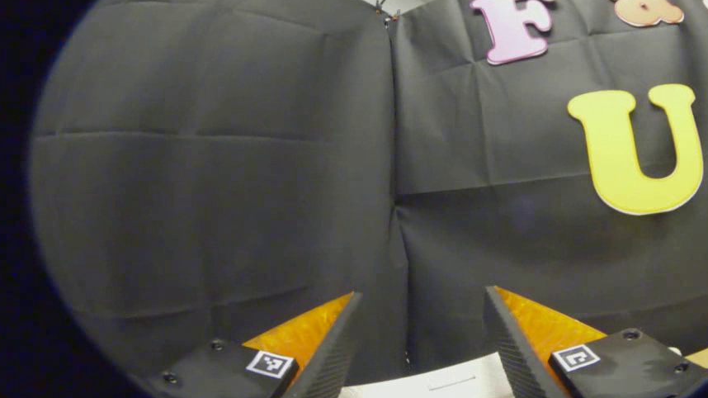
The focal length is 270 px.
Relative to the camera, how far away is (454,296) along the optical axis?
0.642 meters

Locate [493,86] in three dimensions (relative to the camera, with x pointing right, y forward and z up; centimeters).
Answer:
(36.6, 57.9, 34.9)

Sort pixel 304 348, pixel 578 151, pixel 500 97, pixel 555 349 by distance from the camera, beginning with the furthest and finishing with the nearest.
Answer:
pixel 500 97 → pixel 578 151 → pixel 304 348 → pixel 555 349

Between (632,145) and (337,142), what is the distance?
0.738 metres

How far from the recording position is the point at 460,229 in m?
0.643

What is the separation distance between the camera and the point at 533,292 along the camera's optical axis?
48.1cm

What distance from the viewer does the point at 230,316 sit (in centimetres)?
48.7

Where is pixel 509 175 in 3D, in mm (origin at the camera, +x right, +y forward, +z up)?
(368, 547, 60)

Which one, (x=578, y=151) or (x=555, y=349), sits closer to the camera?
(x=555, y=349)

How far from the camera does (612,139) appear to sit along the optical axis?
340mm

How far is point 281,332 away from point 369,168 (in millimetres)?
685

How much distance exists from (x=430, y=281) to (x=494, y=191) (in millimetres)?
341

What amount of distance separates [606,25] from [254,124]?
0.962 m

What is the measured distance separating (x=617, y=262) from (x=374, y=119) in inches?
32.10

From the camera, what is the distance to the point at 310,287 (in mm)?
614

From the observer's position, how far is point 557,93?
1.447ft

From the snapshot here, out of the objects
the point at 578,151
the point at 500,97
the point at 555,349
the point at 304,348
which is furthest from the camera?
the point at 500,97

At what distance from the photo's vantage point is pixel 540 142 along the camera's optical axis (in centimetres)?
48.4

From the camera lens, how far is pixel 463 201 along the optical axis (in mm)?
642

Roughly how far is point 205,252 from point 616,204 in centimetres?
86.3

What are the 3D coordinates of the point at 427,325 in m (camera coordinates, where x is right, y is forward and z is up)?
(0.198, 0.706, -0.449)

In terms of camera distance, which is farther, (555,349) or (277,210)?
(277,210)

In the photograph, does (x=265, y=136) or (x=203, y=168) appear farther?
(x=265, y=136)
